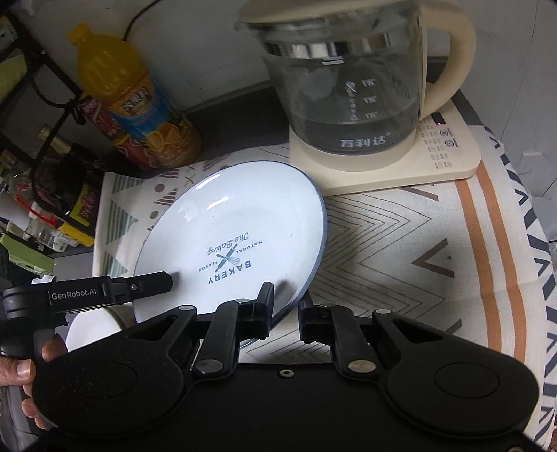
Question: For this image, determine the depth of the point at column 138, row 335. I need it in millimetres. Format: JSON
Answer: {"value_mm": 71}

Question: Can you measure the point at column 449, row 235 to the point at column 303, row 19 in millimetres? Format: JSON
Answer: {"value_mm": 222}

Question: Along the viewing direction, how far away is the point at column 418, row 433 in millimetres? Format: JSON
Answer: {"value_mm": 34}

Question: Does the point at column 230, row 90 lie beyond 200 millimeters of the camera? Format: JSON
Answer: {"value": true}

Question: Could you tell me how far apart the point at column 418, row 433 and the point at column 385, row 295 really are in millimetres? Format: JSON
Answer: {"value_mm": 192}

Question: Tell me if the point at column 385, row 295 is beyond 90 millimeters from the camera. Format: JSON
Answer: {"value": true}

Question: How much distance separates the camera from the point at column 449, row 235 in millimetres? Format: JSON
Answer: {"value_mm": 217}

